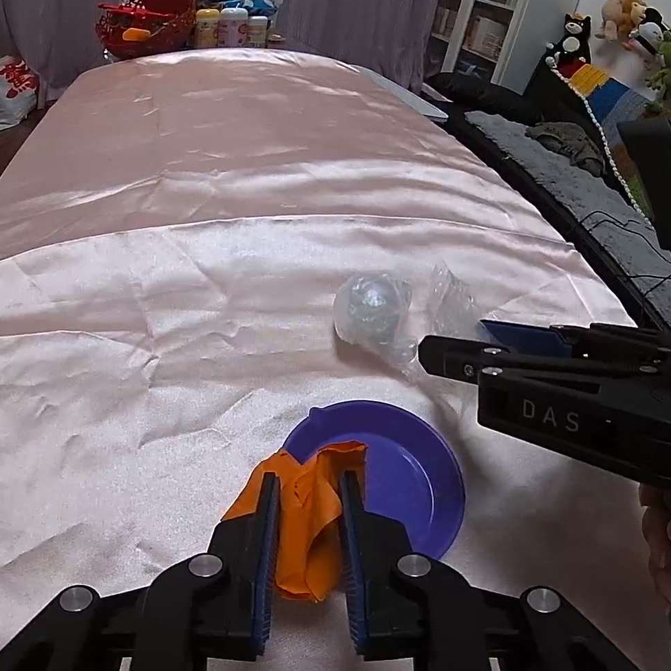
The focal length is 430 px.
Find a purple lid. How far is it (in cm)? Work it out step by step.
Pixel: (411, 471)
Edge pixels: (319, 408), (462, 519)
Span in the image = sqrt((462 - 319)^2 + (519 - 408)^2) = 181 px
Physical span ≈ 7.7 cm
Depth = focal length * physical span / span in the image = 430 * 7.7 / 181 = 18.3 cm
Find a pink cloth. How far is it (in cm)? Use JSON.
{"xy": [129, 334], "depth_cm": 20.2}
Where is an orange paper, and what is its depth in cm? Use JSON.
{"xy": [308, 558], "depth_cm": 11.5}
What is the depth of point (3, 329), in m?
0.19
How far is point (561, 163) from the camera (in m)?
1.07
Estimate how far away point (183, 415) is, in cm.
18.0
